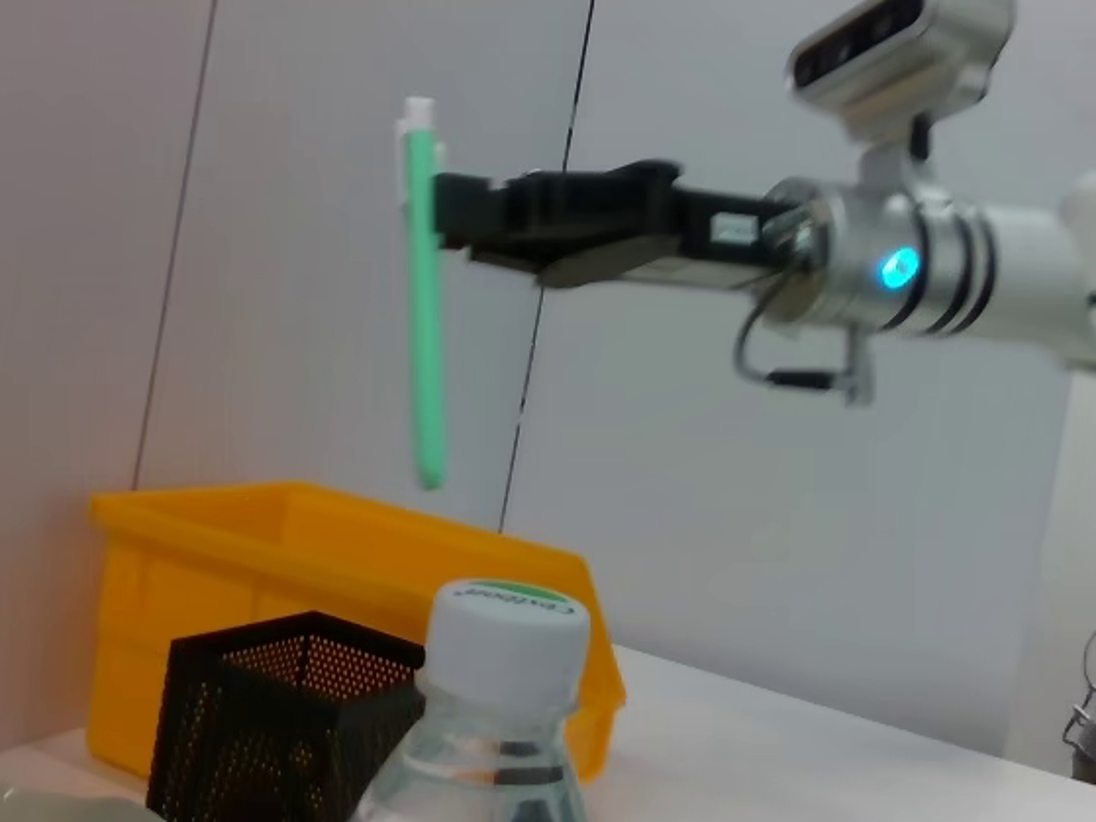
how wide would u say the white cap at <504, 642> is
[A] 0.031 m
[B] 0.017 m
A
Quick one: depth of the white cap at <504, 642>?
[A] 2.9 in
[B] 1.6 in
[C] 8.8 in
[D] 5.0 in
C
